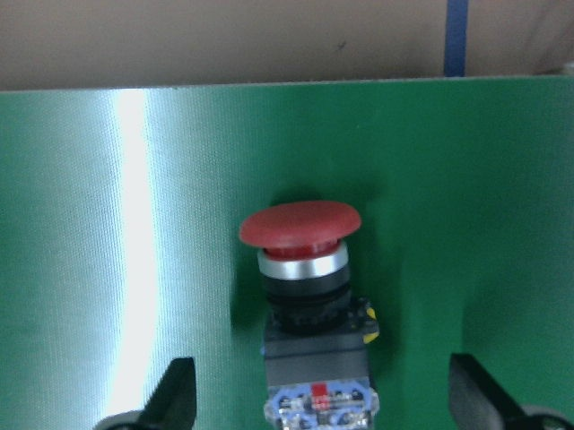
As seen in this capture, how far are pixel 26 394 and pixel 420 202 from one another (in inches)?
7.00

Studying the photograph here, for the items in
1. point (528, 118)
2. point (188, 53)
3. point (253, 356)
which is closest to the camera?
point (528, 118)

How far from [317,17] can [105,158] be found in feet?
0.407

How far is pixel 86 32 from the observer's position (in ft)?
0.709

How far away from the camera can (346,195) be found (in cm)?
15.1

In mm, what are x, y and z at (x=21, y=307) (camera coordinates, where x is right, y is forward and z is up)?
(-108, 168, -37)

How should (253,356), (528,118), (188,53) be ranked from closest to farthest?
1. (528,118)
2. (253,356)
3. (188,53)

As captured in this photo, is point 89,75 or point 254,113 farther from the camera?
point 89,75

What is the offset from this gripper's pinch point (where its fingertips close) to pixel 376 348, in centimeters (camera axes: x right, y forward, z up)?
(2.2, 0.0, 0.6)

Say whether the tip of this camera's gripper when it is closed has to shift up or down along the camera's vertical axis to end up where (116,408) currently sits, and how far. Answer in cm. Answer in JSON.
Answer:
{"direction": "down", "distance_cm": 2.2}

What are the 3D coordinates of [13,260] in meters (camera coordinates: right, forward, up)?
(-0.109, 0.165, -0.018)

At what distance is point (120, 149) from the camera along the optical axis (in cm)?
15.4

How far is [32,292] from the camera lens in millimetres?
166

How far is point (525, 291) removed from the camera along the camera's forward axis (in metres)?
0.153

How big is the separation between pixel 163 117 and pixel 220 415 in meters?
0.119

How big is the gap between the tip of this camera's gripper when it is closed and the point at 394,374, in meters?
0.029

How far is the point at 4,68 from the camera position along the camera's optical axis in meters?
0.222

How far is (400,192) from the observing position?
150 mm

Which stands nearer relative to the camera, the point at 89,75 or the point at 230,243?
the point at 230,243

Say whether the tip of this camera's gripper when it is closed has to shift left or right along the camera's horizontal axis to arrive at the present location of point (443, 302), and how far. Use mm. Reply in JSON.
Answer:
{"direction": "right", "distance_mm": 46}

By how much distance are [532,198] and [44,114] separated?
0.179 metres

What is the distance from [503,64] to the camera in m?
0.204

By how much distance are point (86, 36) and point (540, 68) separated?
0.230m

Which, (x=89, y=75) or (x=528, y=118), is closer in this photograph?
(x=528, y=118)

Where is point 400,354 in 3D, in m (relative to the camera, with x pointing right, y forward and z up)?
(0.043, 0.160, -0.054)

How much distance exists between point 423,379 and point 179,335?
9.7 centimetres

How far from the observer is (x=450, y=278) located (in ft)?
0.506
